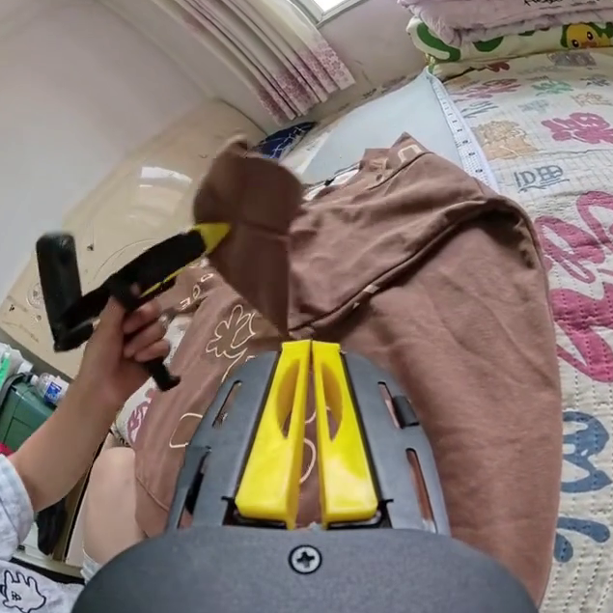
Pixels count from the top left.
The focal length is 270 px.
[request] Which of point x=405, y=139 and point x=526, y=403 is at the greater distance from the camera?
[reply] Point x=405, y=139
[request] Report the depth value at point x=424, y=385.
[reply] 26.2 centimeters
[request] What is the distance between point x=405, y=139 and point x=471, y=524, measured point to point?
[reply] 87.3 centimeters
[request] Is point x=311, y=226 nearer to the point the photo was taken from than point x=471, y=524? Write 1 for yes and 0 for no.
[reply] 0
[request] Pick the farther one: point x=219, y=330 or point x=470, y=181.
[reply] Point x=219, y=330
